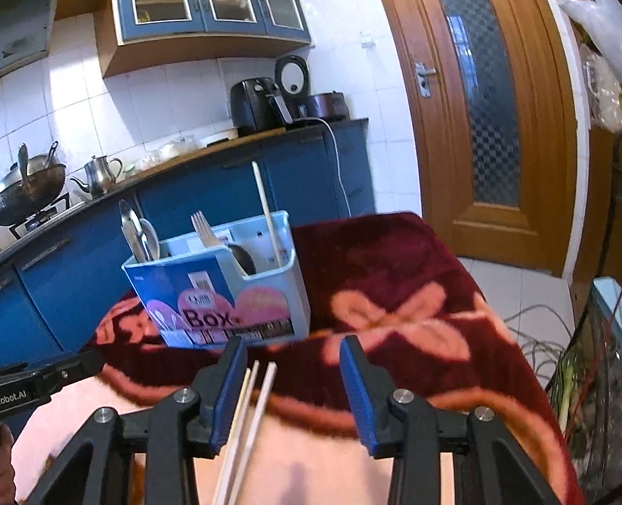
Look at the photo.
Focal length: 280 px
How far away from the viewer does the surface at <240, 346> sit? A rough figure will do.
roughly 11 cm
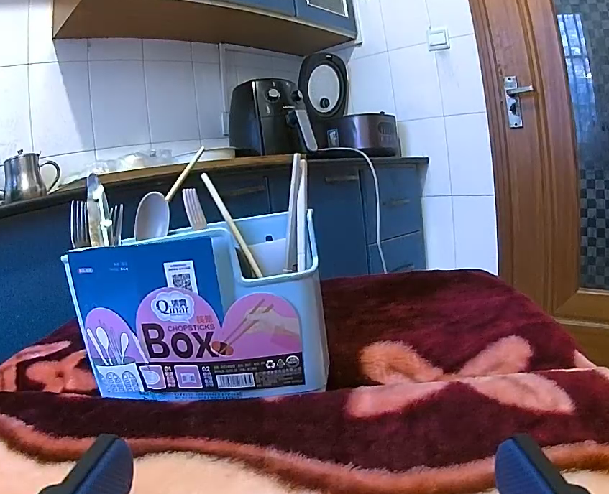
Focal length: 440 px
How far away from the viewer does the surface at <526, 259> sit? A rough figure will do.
roughly 137 cm
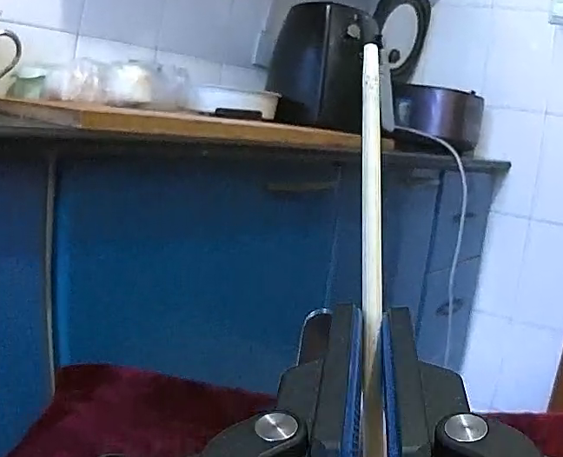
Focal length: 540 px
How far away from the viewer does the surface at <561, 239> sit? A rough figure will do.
roughly 131 cm
